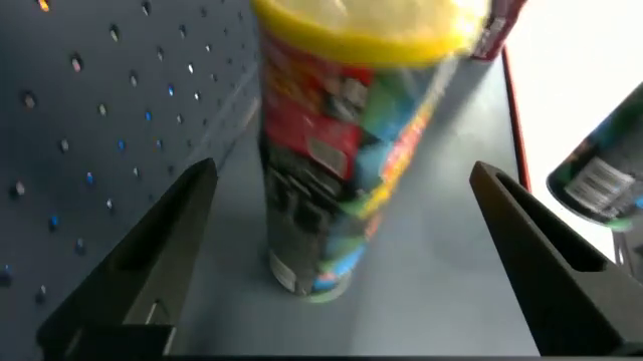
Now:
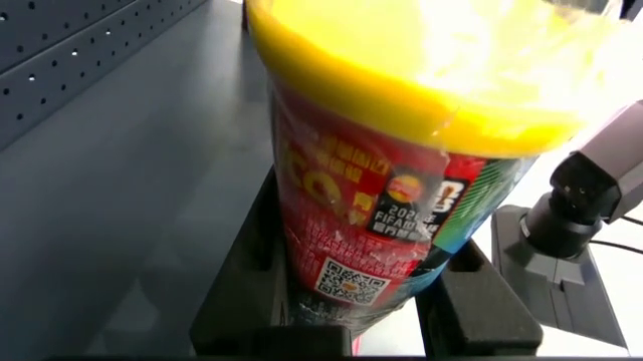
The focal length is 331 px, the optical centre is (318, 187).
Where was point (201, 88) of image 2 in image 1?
hidden
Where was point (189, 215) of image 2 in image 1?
[400, 244]
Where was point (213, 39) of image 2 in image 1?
hidden
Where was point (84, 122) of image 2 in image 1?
hidden
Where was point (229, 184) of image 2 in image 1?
[424, 211]
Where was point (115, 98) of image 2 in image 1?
hidden
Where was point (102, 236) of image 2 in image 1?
hidden
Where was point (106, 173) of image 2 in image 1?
hidden
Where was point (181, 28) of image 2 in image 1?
hidden
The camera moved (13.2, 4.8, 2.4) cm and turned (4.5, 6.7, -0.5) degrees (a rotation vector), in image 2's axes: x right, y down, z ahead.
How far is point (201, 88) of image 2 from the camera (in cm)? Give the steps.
Match in image 1: hidden, so can't triangulate
Depth by eye ≈ 36.0 cm
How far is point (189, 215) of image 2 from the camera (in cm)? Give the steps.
Match in image 1: (400, 244)
Lens distortion: small
With the camera's turn undone = (400, 244) rotated by (-4.5, -6.7, 0.5) degrees = (360, 270)
Disparity in x = 360 - 189 = 171 px
Pixels from centre = 360 - 318 = 42 px
Depth = (focal length × move right - pixels from centre × move ahead) / disparity = (331 × 13.2 - 42 × 2.4) / 171 = (4369.2 - 100.8) / 171 = 4268.4 / 171 = 25.0 cm
